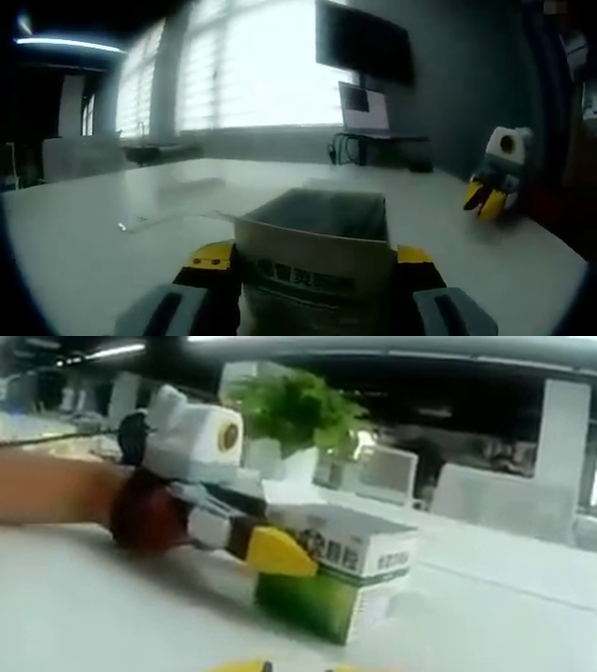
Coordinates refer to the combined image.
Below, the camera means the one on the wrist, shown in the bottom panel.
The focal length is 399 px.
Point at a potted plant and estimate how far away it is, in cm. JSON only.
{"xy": [293, 411], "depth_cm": 92.3}
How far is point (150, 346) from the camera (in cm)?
503.8
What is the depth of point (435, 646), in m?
0.25
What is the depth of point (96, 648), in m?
0.17
